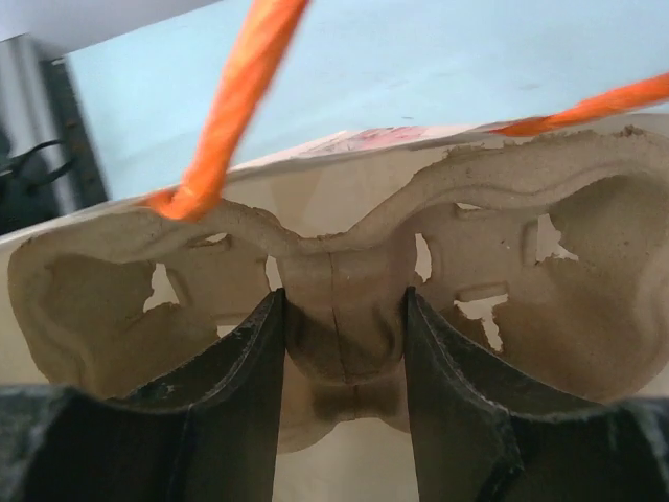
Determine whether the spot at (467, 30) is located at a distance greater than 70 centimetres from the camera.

No.

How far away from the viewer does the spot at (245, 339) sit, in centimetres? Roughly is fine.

~10 centimetres.

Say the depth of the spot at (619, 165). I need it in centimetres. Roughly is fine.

~11 centimetres.

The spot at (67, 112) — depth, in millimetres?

~503 millimetres.

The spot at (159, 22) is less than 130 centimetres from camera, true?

Yes.

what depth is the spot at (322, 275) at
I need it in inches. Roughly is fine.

~5 inches.

